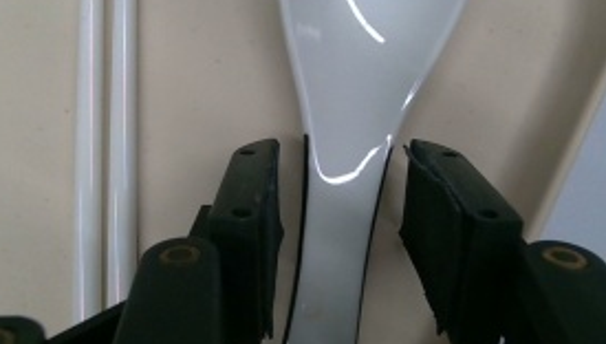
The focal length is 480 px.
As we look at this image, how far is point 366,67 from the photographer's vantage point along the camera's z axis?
0.090 meters

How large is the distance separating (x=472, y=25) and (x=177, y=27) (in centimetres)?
7.1

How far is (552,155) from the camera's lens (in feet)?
0.362

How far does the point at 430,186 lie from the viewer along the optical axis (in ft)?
0.268

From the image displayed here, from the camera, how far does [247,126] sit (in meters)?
0.112

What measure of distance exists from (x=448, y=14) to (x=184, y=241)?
0.064 m

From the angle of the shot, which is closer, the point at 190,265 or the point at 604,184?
the point at 190,265

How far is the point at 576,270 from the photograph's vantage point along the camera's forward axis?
64mm

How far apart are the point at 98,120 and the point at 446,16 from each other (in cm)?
7.8

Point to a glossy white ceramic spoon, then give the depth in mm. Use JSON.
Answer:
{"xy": [364, 43], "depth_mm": 89}

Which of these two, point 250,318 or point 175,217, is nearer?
point 250,318

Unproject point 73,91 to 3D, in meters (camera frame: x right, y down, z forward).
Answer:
(-0.052, -0.018, 0.109)

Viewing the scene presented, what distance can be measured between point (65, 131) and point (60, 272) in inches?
1.26

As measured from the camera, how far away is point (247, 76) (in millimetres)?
112

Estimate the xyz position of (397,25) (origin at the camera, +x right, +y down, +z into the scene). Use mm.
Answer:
(18, -28, 90)

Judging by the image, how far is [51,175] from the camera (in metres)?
0.108

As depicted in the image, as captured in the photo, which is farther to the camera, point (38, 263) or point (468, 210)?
point (38, 263)

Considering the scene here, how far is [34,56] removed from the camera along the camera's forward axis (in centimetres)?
10.8
